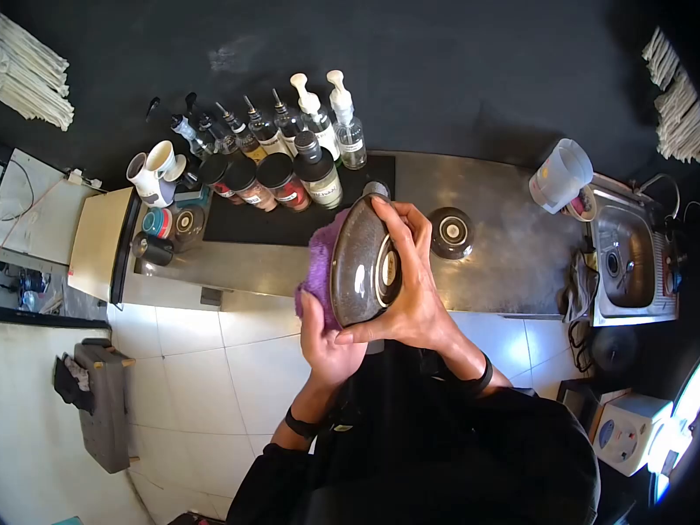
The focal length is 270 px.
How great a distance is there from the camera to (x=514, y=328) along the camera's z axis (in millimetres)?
1317

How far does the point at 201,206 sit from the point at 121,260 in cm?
44.3

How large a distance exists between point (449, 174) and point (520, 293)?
0.403 metres

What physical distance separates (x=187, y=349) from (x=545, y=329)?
2342 mm

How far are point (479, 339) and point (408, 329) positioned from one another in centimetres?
123.6

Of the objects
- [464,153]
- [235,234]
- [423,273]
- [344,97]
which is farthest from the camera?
[235,234]

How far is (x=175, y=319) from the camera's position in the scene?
5.294 feet

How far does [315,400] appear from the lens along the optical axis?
0.283 m

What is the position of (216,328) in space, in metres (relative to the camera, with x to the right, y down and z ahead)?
(-0.867, 0.434, 1.565)

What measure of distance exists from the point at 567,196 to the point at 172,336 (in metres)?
2.265

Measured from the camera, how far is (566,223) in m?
0.675

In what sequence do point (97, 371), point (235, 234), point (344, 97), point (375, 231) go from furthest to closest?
point (97, 371) → point (235, 234) → point (344, 97) → point (375, 231)

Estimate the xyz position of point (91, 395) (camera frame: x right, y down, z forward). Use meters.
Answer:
(-1.972, 1.057, 1.139)

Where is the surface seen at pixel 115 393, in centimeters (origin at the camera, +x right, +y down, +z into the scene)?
(-180.6, 104.8, 130.3)

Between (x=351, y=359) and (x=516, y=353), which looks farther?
(x=516, y=353)

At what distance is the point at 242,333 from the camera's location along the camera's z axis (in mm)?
1510

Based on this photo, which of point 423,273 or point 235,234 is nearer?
point 423,273

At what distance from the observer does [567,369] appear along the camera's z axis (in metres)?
1.273

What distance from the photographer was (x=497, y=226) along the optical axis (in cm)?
69.7

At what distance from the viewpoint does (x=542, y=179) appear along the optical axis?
61.2 cm

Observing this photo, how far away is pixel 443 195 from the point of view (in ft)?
2.399

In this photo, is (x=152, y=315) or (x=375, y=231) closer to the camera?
(x=375, y=231)

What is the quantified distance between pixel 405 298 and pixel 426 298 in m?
0.021
